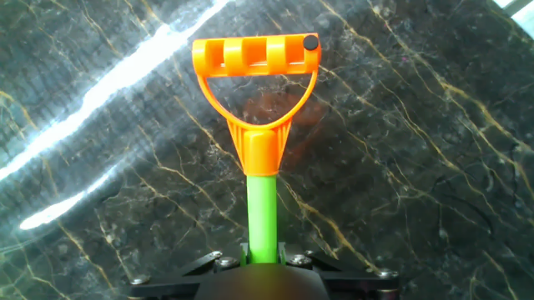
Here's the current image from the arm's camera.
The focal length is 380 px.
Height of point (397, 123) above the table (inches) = 0.0
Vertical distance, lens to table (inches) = 12.2
